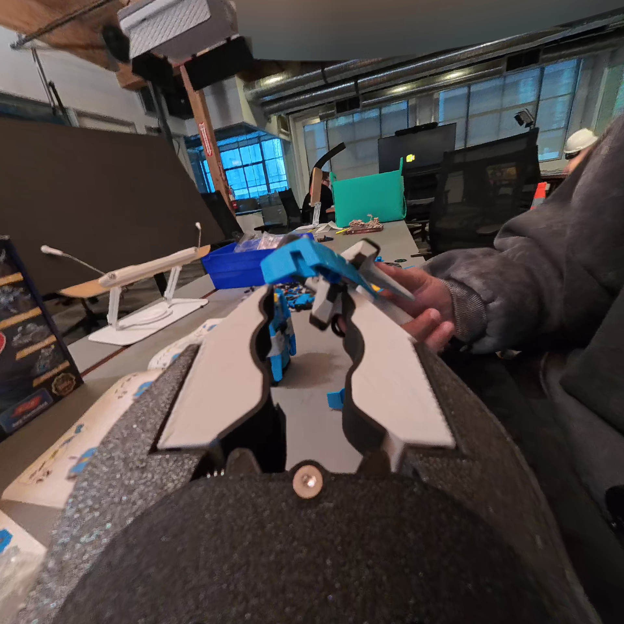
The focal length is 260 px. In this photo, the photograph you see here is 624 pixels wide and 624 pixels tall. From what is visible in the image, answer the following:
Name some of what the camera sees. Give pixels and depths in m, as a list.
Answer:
- chair [486,202]: 1.269 m
- white stand [147,317]: 0.613 m
- blue brick model [282,337]: 0.316 m
- booklet [67,456]: 0.269 m
- green bin [368,196]: 1.483 m
- dark box [30,354]: 0.339 m

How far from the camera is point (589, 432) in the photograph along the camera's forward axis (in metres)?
0.23

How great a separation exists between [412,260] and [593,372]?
1.819 feet

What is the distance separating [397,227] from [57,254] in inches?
49.23

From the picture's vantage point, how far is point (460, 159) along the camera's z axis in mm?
1365

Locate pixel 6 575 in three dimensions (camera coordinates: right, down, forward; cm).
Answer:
(-21.6, 18.6, 18.5)

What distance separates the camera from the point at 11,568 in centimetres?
18.9

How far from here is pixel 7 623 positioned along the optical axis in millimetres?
162

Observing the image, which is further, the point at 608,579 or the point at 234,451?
the point at 608,579

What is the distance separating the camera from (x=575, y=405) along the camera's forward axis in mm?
254

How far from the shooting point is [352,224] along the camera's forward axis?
57.71 inches

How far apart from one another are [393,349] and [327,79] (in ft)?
20.32

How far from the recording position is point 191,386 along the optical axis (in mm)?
76

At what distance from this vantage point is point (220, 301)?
675 mm

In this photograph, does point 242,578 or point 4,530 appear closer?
point 242,578

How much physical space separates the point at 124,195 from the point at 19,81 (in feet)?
15.43

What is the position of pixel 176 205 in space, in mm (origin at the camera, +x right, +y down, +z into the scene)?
(-322, -254, 623)

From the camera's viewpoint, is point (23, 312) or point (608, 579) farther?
point (23, 312)
